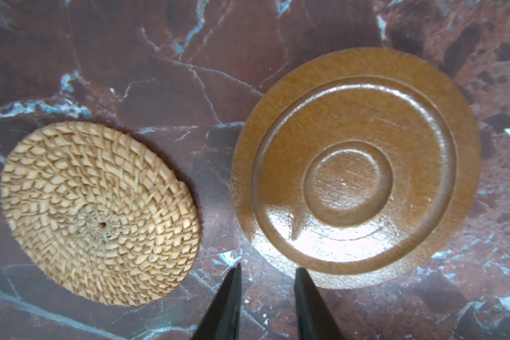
the amber coaster seen at (356,161) measured width ... 11.0 centimetres
3D distance between the cream spiral coaster seen at (101,212) and the amber coaster seen at (356,161) ... 13.3 centimetres
